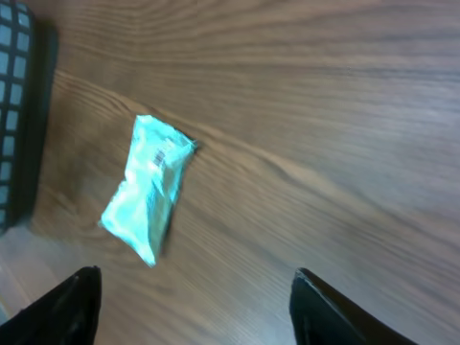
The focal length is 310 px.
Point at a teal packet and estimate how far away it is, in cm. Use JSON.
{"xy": [138, 210], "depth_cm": 29.9}
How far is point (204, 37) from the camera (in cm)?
29.5
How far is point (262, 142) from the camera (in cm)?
25.6
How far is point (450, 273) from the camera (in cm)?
18.0
